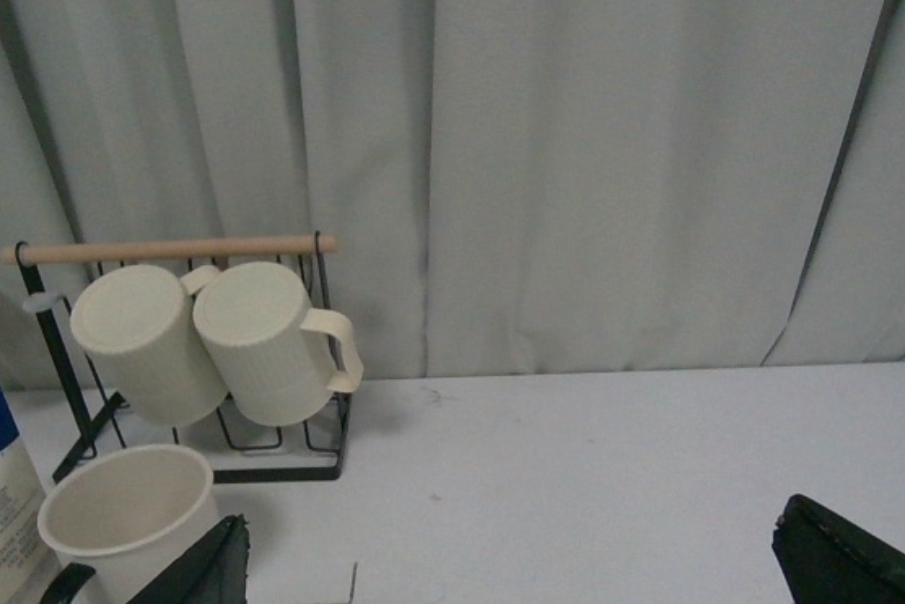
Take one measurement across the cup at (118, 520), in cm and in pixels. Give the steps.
True size ≈ 9.3 cm
Endpoints: (70, 562), (198, 454)
Apparent size = √((198 − 70)² + (562 − 454)²) = 167 px
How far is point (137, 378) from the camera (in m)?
0.428
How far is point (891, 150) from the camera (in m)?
0.497
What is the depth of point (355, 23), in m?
0.441
